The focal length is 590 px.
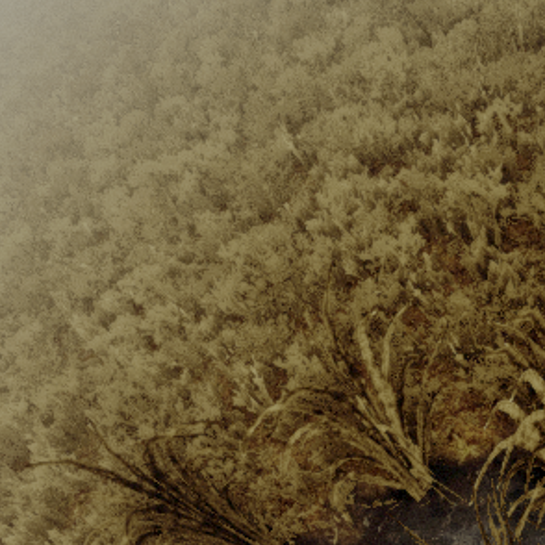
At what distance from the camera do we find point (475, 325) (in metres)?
4.30

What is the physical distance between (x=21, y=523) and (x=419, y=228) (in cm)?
442

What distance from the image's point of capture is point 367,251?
5.26 meters

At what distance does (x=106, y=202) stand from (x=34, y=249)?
1556mm

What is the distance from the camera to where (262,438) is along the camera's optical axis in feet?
16.2

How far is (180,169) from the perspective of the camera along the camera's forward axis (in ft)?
26.6

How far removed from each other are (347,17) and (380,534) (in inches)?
306

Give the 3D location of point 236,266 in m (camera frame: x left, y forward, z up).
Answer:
(0.36, 6.31, 0.03)

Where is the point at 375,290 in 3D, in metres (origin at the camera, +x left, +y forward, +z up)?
(-0.85, 4.80, -0.17)

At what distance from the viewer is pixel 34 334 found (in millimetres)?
7580

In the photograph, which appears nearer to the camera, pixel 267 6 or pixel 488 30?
pixel 488 30

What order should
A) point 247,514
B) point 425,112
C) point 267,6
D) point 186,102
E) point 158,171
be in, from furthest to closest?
point 267,6, point 186,102, point 158,171, point 425,112, point 247,514

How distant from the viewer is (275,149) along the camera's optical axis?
7448mm

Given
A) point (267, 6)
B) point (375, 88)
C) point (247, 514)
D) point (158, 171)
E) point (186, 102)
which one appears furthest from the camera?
point (267, 6)

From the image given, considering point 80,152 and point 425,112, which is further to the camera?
point 80,152

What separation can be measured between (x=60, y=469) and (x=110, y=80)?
8994 millimetres

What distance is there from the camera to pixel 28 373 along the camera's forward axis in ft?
21.8

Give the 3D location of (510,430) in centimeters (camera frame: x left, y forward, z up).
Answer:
(-166, 391, -111)

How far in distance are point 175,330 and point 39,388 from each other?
1.46m

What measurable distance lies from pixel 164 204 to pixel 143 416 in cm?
320

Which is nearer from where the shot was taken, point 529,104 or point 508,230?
point 508,230

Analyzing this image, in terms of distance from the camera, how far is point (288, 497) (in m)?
4.11

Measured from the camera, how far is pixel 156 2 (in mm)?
13908
